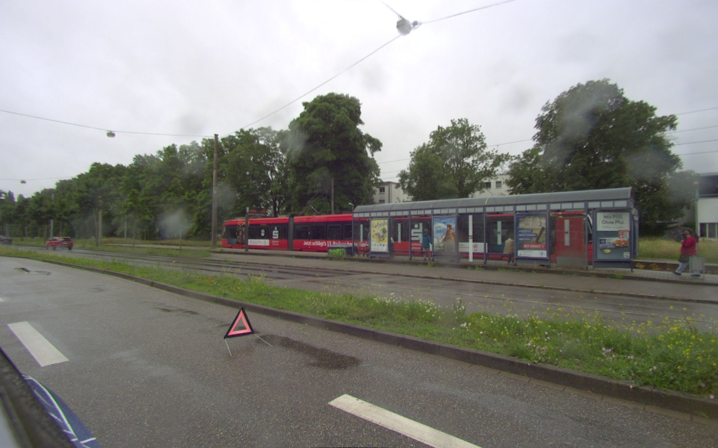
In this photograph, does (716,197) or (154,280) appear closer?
(154,280)

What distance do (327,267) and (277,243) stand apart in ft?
55.7

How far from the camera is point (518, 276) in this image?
14.0 m

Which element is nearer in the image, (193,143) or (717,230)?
(717,230)

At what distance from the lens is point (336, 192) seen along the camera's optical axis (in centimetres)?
4616

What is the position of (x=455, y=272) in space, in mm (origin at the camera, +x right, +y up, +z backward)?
(4250, -2026, -15534)

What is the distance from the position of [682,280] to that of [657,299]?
3.15m

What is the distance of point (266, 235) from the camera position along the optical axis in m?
40.4

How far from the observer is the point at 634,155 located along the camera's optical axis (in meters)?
38.2

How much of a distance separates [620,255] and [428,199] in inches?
1454

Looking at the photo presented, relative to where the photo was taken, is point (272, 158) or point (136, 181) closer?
point (272, 158)

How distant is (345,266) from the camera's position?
765 inches

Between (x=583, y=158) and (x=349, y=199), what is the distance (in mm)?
26465

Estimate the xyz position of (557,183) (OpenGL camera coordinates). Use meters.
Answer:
(23.03, 4.34, -42.25)

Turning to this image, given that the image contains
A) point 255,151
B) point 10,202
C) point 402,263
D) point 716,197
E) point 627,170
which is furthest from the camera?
point 10,202

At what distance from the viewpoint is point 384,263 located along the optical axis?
19.7 m

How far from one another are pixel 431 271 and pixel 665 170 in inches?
1427

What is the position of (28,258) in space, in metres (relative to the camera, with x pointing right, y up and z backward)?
(-20.50, -2.18, -23.54)

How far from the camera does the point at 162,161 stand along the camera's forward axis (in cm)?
7537

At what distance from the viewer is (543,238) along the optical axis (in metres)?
15.0

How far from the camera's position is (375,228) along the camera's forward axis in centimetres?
2063

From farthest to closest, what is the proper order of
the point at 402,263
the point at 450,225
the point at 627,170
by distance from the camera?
the point at 627,170
the point at 402,263
the point at 450,225

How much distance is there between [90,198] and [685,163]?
6323 cm
